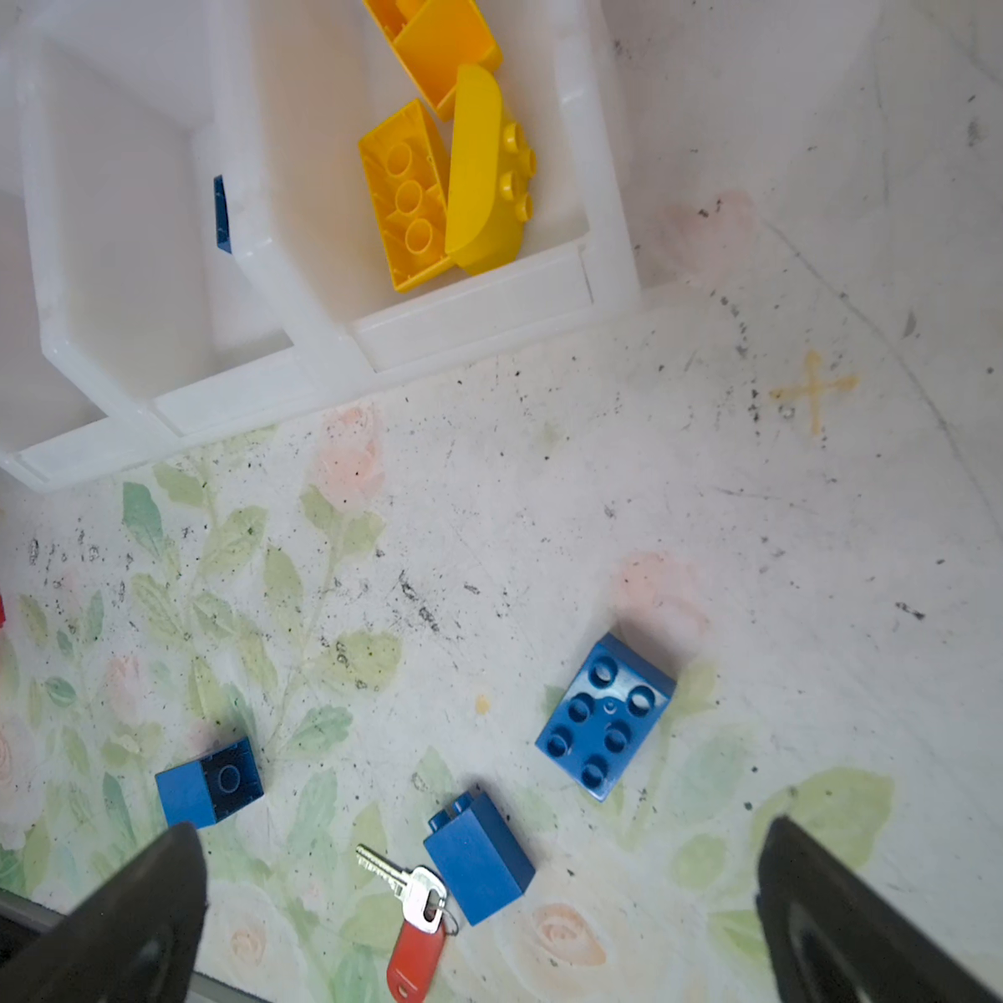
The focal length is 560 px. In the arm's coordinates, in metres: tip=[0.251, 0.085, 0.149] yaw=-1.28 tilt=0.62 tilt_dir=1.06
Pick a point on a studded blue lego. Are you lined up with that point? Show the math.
Studded blue lego: at (615, 701)
Spot straight below the gripper: (632, 663)
Offset right in the image ≈ -0.006 m
Offset up in the image ≈ -0.013 m
Image right, in the arm's axes = (cos(yaw), sin(yaw)) = (cos(-1.28), sin(-1.28)) = (0.287, -0.958)
Image up, in the arm's axes = (-sin(yaw), cos(yaw)) = (0.958, 0.287)
Move = offset right × image right + offset up × image up = -0.006 × (0.287, -0.958) + (-0.013) × (0.958, 0.287) = (-0.014, 0.002) m
New position = tip + move = (0.251, 0.085) + (-0.014, 0.002) = (0.237, 0.087) m
Distance to move = √((-0.014)² + 0.002²) = 0.014 m
Lined up (within 0.02 m)? 0.014 < 0.02, so yes
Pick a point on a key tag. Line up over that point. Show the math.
Key tag: at (414, 959)
Spot straight below the gripper: (632, 663)
Offset right in the image ≈ -0.101 m
Offset up in the image ≈ -0.147 m
Image right, in the arm's axes = (cos(yaw), sin(yaw)) = (cos(-1.28), sin(-1.28)) = (0.287, -0.958)
Image up, in the arm's axes = (-sin(yaw), cos(yaw)) = (0.958, 0.287)
Move = offset right × image right + offset up × image up = -0.101 × (0.287, -0.958) + (-0.147) × (0.958, 0.287) = (-0.170, 0.055) m
New position = tip + move = (0.251, 0.085) + (-0.170, 0.055) = (0.081, 0.140) m
Distance to move = √((-0.170)² + 0.055²) = 0.179 m
Lined up already (within 0.02 m)? 0.179 ≥ 0.02, so no
